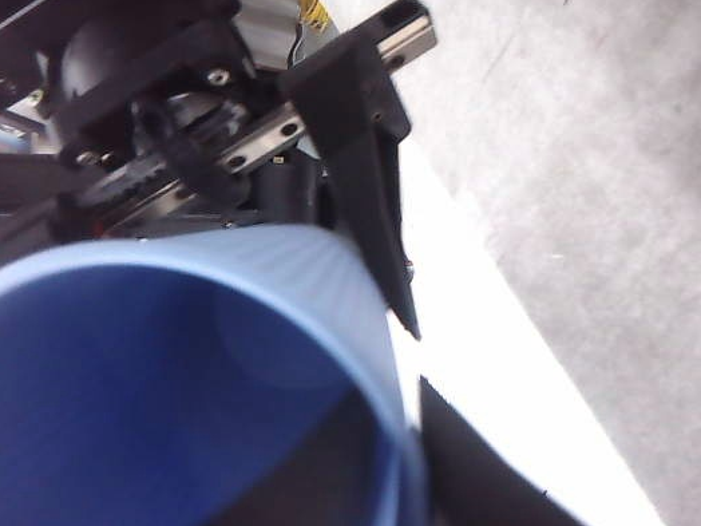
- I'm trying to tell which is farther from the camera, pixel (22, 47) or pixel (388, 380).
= pixel (22, 47)
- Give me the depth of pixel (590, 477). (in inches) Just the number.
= 12
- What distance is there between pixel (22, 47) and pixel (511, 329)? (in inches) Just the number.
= 11
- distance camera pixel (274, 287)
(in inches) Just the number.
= 3
